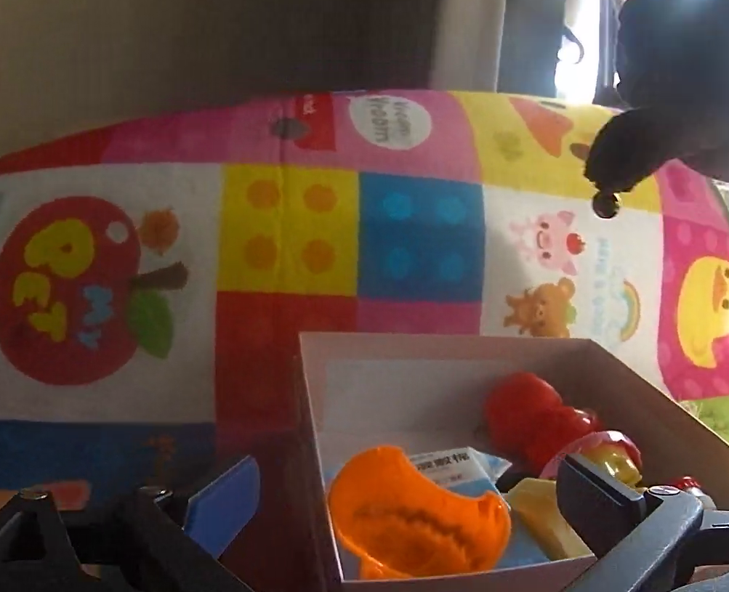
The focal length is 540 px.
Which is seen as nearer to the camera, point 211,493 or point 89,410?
point 211,493

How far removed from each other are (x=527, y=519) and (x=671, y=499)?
0.336 ft

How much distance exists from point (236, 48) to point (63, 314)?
36.89 inches

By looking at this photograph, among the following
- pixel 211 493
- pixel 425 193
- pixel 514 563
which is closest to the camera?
pixel 211 493

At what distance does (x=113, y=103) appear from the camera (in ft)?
3.404

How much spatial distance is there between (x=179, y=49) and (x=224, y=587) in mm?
1204

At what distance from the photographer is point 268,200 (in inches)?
14.90

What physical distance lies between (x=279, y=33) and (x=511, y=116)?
810mm

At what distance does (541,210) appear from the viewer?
432 millimetres

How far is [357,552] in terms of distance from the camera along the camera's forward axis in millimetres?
153

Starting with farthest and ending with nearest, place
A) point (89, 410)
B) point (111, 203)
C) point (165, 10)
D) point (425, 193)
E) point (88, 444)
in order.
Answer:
1. point (165, 10)
2. point (425, 193)
3. point (111, 203)
4. point (89, 410)
5. point (88, 444)

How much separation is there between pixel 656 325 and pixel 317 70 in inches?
36.75

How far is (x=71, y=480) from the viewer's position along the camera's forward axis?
0.253m

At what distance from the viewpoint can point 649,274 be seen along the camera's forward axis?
1.509 feet

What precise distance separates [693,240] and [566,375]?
0.270 metres

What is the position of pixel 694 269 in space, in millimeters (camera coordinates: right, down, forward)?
(333, -32, 480)

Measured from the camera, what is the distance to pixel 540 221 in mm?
430

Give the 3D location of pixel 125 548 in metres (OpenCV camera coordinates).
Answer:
(-0.043, 0.044, 0.083)

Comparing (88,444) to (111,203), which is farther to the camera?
(111,203)

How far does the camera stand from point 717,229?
494 mm

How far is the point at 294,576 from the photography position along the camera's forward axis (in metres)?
0.212

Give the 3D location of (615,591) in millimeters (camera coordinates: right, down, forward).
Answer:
(35, 41, 62)

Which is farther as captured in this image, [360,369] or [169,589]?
[360,369]
